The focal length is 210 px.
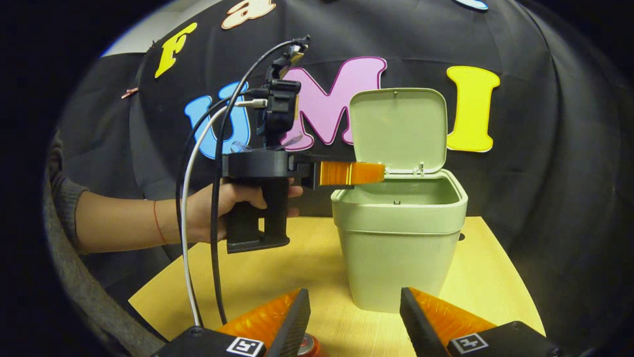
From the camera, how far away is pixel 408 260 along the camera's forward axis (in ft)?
0.862

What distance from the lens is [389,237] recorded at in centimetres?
26.4

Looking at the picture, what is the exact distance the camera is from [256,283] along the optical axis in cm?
48.0

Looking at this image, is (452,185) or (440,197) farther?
(440,197)

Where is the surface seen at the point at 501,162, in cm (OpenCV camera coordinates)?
(56.3, -8.4, 46.3)

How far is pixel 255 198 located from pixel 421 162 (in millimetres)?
336

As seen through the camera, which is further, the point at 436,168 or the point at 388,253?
the point at 436,168

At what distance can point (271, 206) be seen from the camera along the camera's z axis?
210mm

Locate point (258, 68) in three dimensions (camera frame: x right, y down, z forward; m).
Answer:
(-0.202, -0.404, 0.572)

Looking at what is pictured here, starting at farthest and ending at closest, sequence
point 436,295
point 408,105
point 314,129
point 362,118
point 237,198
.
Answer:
point 314,129 → point 362,118 → point 408,105 → point 436,295 → point 237,198

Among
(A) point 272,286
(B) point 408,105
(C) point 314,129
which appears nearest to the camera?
(B) point 408,105

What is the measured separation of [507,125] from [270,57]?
29.73 inches

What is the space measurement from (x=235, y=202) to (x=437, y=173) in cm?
37.3

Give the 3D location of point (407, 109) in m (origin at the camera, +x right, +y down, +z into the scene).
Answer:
(0.166, -0.157, 0.357)

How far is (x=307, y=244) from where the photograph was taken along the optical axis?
645 mm

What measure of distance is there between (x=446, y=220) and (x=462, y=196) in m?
0.043

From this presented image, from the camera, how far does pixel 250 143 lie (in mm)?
690

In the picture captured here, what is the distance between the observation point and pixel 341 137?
598mm

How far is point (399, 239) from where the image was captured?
25.8 centimetres

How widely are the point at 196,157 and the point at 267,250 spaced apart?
52.7 centimetres

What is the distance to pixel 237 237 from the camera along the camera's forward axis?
198 mm

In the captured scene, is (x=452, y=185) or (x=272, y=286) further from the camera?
(x=272, y=286)

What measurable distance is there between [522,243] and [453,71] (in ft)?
2.368
